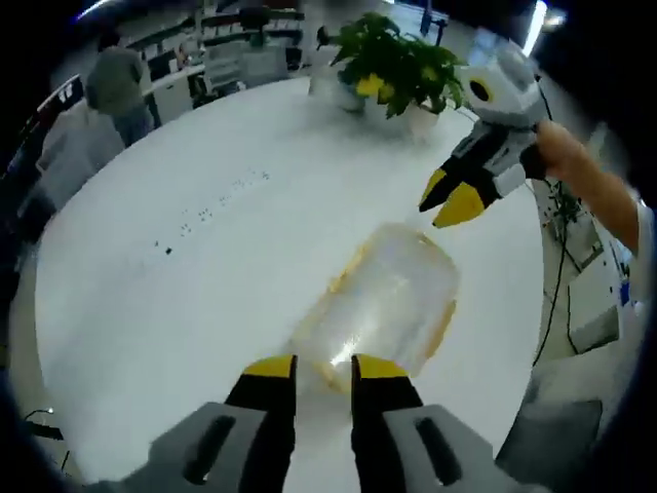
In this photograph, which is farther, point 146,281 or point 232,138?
point 232,138

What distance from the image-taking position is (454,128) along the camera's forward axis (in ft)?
2.200

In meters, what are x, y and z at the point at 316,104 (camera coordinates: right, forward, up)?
(-0.032, 0.626, 0.523)

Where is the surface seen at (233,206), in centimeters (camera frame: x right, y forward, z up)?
(-15.5, 33.6, 8.0)

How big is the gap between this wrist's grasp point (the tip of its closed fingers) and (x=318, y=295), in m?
0.140

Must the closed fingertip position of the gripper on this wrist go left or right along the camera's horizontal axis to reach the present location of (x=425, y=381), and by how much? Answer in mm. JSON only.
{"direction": "right", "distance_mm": 121}

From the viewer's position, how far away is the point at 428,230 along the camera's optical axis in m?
0.336

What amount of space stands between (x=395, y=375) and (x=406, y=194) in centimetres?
36.2

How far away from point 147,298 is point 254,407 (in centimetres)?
29.3

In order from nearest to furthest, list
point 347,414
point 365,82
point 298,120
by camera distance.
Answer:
1. point 347,414
2. point 365,82
3. point 298,120

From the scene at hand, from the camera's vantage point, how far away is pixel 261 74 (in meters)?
1.587

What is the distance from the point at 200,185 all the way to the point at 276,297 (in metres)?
0.289

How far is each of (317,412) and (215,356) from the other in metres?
0.132

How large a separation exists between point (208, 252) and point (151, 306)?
0.407 feet

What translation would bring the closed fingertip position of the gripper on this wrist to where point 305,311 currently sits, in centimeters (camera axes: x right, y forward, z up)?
(-2.2, 12.7, -1.8)

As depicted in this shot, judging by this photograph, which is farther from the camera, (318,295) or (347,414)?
(318,295)

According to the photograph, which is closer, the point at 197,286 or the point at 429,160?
the point at 197,286

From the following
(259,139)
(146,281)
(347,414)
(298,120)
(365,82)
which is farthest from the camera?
(298,120)

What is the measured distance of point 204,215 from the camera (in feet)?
1.065

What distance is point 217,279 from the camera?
0.866 feet

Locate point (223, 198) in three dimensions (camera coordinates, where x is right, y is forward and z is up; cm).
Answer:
(-18.2, 34.6, 9.9)

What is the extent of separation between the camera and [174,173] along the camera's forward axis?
1.286 feet

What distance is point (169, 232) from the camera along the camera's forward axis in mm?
301

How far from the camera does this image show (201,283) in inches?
10.18

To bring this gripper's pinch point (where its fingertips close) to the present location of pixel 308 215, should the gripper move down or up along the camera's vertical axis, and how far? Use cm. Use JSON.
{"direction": "up", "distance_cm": 11.1}

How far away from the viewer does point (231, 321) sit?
23.6cm

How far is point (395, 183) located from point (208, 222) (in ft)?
1.149
